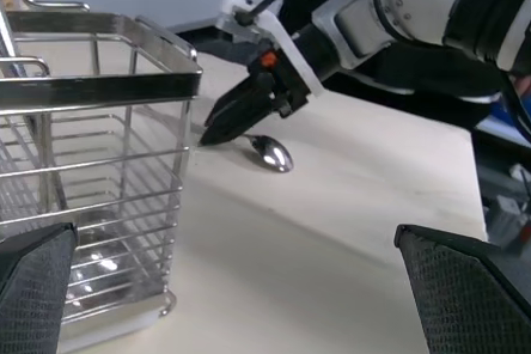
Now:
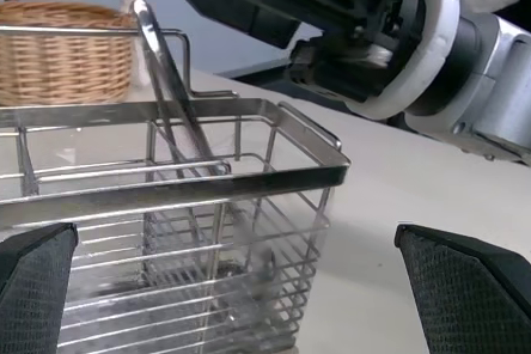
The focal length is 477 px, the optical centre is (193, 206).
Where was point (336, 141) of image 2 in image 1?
[186, 46]
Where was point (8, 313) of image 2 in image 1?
on the gripper
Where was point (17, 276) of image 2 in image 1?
on the gripper
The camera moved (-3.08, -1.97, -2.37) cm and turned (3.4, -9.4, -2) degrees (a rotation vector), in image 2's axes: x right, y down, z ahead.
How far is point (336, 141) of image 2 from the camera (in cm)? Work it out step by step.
Match in image 1: (186, 46)
Lens distortion: small
With the camera's turn undone = (186, 46) rotated by (-3.4, 9.4, 2) degrees = (269, 76)
Parallax in x = 269 - 336 = -67 px
Pixels from centre = 269 - 193 = 76 px
Depth = (focal length × move right - pixels from centre × move ahead) / parallax = (477 × (-3.08) - 76 × (-2.37)) / (-67) = (-1469.16 - (-180.12)) / (-67) = -1289.04 / (-67) = 19.2 cm
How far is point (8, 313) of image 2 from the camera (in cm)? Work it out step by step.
Match in image 1: it moves with the camera, so can't triangulate
Depth by eye ≈ 6.9 cm
